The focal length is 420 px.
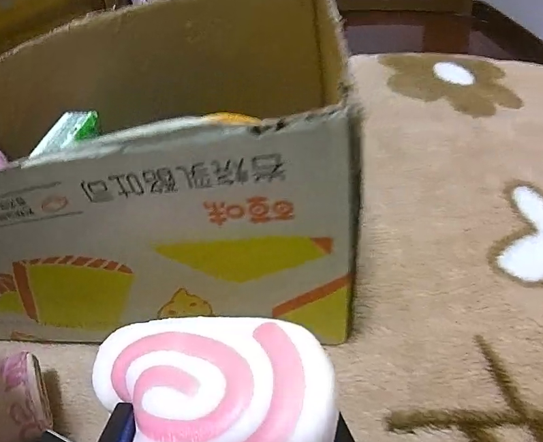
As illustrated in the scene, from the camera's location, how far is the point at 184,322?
0.110 meters

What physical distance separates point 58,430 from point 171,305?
8.5 centimetres

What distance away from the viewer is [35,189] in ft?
0.356

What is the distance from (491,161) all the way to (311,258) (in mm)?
178

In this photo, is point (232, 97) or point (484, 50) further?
point (484, 50)

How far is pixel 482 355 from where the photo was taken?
157mm

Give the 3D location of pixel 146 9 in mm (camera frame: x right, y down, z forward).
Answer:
(-62, -118, 201)

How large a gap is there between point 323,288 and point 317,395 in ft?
0.184

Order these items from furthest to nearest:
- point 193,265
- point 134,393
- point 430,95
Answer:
1. point 430,95
2. point 193,265
3. point 134,393

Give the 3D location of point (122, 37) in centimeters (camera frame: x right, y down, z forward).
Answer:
(-8.0, -10.8, 21.2)

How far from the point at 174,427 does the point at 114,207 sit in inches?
2.47

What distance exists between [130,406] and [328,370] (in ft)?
0.170

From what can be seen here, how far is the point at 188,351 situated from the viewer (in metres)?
0.102

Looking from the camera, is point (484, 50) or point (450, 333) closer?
point (450, 333)

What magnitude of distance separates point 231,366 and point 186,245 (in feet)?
0.147

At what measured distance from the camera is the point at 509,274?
0.600 ft

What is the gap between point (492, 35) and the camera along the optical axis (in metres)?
1.624

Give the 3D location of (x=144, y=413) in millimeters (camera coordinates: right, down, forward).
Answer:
(-31, 47, 93)

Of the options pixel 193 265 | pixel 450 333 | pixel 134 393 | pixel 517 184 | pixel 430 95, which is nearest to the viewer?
pixel 134 393

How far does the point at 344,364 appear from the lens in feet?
0.543

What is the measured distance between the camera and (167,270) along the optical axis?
0.448 feet

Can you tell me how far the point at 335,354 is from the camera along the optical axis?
16.9cm

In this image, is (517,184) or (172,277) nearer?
(172,277)
